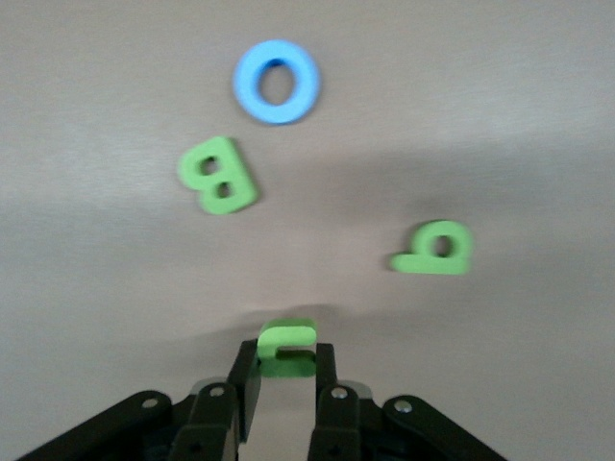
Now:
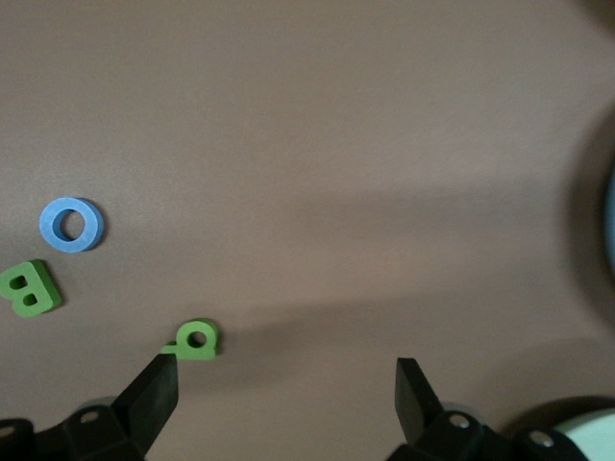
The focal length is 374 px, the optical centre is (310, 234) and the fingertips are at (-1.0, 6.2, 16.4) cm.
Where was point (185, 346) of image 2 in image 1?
[427, 255]
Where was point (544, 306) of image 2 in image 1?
out of view
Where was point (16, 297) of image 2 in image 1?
[206, 186]
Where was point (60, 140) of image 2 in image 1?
out of view
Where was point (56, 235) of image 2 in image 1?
[256, 98]
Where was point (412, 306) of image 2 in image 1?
out of view
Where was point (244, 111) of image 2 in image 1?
out of view
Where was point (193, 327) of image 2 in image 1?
[439, 228]
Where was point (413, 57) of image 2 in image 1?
out of view
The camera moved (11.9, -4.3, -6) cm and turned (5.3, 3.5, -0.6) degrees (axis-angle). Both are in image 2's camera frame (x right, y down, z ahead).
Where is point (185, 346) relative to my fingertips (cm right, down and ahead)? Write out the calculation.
Same point in image 1: (427, 255)
Lens distortion: small
Without the rotation = (427, 255) rotated by (-5.3, -3.5, 0.6) degrees = (403, 290)
Disparity in x = 403 − 185 = 218 px
Pixels from centre = 403 − 310 = 93 px
Depth = (focal length × move right − pixels from centre × move ahead) / disparity = (374 × 11.9 − 93 × (-6)) / 218 = (4450.6 − (-558)) / 218 = 5008.6 / 218 = 23.0 cm
Right of the camera = (x − centre x) × depth / focal length = (185 − 310) × 23.0 / 374 = -7.7 cm
Down from the camera = (y − centre y) × depth / focal length = (346 − 234) × 23.0 / 374 = 6.9 cm
Offset = (right, down, depth) − fingertips = (-7.7, 6.9, 23.0) − (-1.0, 6.2, 16.4) = (-6.7, 0.7, 6.6) cm
Between the fingers? no
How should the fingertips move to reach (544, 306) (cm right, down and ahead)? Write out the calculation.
Same point in image 1: out of view, so can't triangulate
Estimated depth ≈ 25.0 cm
Right of the camera ≈ 15.8 cm
Down from the camera ≈ 4.9 cm
Offset = (right, down, depth) − fingertips = (15.8, 4.9, 25.0) − (-1.0, 6.2, 16.4) = (16.8, -1.3, 8.6) cm
Between the fingers? no
